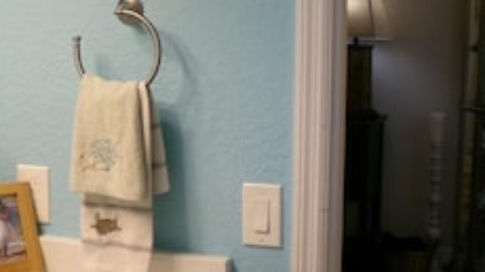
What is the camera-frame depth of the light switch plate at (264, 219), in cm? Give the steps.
Opposite edges: (261, 183), (261, 247)
Real size across the view: about 12.2 cm
Size in the image = 247 - 183 = 64 px
Focal length: about 860 px
Depth = focal length * real size / size in the image = 860 * 12.2 / 64 = 163.9 cm
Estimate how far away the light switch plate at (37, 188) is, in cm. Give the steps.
Opposite edges: (39, 164), (40, 224)
Real size across the view: about 12.7 cm
Size in the image = sqrt((40 - 39)^2 + (224 - 164)^2) = 60 px
Depth = focal length * real size / size in the image = 860 * 12.7 / 60 = 182.0 cm
